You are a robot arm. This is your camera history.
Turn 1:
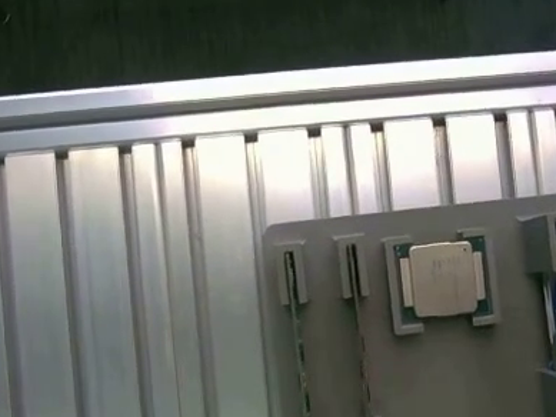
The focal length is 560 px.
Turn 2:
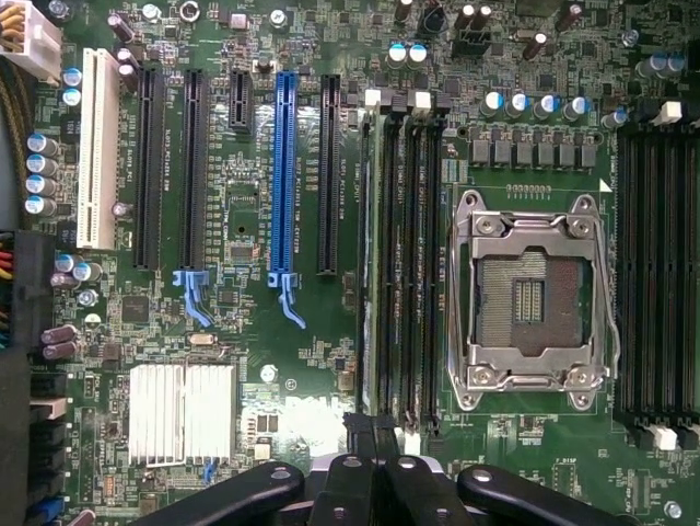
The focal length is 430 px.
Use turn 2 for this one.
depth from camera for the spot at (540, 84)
About 20.7 cm

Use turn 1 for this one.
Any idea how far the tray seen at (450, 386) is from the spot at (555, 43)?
About 114.3 cm

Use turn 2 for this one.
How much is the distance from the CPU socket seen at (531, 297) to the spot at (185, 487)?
About 18.4 cm

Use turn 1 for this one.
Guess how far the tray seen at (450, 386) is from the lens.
About 32.7 cm

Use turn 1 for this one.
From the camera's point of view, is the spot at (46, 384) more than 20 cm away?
Yes

